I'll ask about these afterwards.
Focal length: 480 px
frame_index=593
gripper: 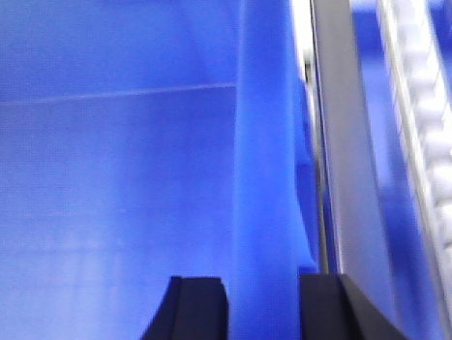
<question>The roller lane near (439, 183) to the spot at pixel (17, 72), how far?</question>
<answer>~0.31 m</answer>
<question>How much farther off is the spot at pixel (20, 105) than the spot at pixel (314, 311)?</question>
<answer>~0.26 m</answer>
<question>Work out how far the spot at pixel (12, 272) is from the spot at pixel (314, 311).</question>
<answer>~0.26 m</answer>
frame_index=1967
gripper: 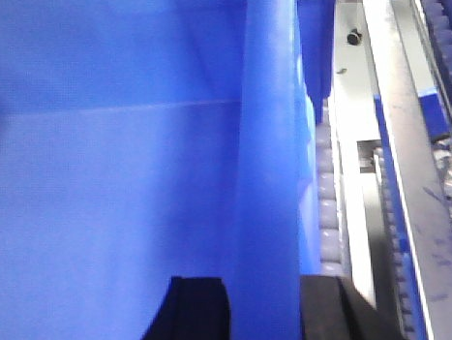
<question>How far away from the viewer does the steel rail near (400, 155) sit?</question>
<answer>~0.45 m</answer>
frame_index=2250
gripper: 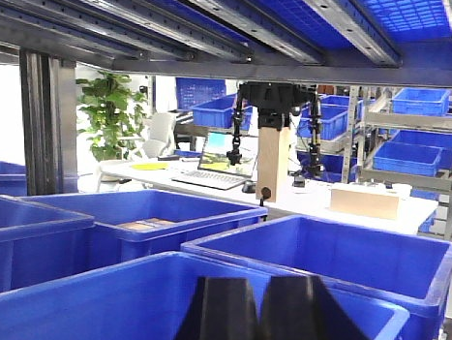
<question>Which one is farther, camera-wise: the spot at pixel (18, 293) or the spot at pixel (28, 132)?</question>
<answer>The spot at pixel (28, 132)</answer>
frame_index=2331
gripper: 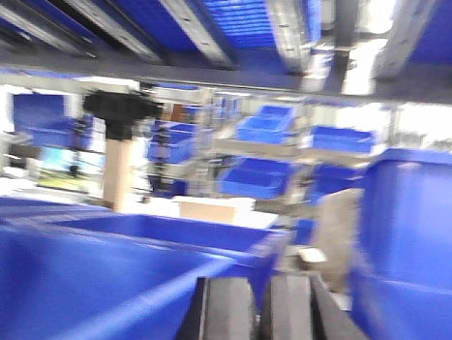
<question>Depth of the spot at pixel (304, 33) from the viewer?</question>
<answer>~0.73 m</answer>
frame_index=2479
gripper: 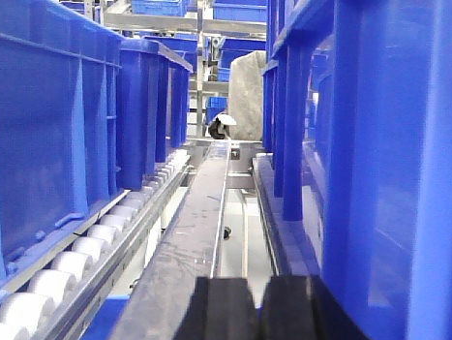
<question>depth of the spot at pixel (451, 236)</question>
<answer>~0.12 m</answer>
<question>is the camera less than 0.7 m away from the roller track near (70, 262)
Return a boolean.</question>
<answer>True</answer>
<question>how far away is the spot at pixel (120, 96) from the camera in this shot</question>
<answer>~0.52 m</answer>
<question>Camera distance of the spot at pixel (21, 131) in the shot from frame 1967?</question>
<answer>~0.35 m</answer>
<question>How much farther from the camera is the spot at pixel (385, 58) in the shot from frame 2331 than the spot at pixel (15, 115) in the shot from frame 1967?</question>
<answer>0.42 m</answer>
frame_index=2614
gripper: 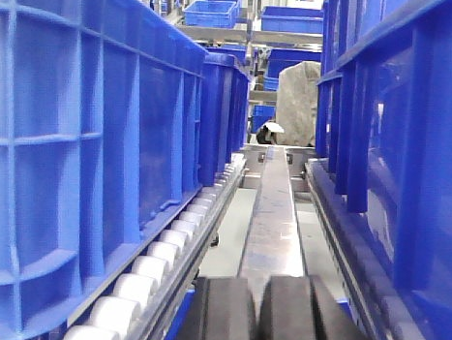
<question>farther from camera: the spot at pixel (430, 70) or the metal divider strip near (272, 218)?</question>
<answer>The metal divider strip near (272, 218)</answer>
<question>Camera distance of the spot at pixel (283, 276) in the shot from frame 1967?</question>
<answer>~0.10 m</answer>
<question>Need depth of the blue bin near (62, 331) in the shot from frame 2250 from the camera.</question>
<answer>~0.52 m</answer>
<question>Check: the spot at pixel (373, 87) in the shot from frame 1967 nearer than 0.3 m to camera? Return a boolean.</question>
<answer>False</answer>
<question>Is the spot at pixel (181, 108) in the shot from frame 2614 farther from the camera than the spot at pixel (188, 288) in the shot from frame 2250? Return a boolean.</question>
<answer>False</answer>
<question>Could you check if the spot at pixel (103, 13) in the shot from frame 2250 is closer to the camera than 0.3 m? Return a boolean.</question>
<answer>False</answer>
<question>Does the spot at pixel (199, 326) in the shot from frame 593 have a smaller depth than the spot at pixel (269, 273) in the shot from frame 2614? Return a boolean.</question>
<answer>True</answer>
